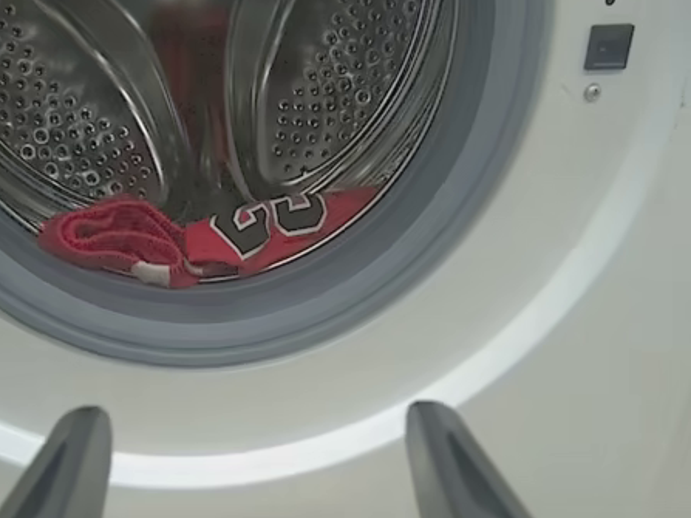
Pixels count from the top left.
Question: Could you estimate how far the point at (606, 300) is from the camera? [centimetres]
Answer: 41.9 centimetres

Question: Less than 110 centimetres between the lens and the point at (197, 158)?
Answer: yes

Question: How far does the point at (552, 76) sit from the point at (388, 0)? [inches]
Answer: 11.1 inches

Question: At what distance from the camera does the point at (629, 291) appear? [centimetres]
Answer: 42.0 centimetres

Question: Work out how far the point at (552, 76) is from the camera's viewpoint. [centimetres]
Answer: 37.1 centimetres

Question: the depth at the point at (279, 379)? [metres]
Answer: 0.417 metres

